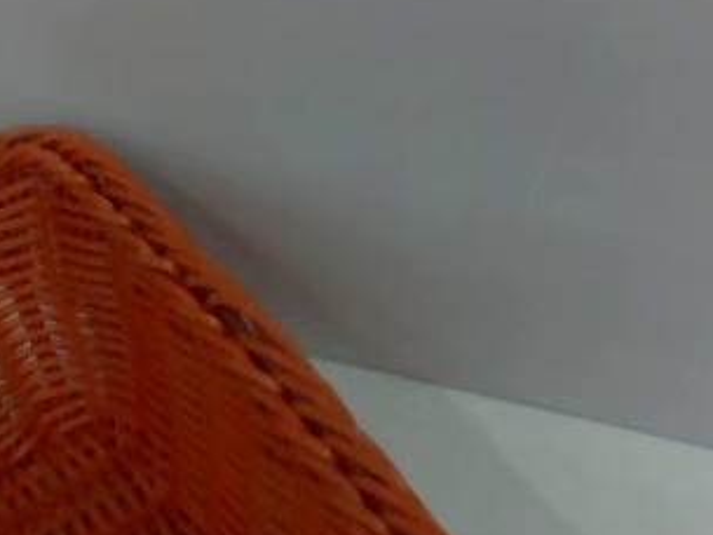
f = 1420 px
In this picture, how far from the camera is the point at [360, 78]?

31.8 centimeters

does the point at [31, 26] exceed 20 centimeters in distance from the camera

Yep

Does the point at [606, 461] or the point at [479, 5] sit farther from the camera?

The point at [606, 461]

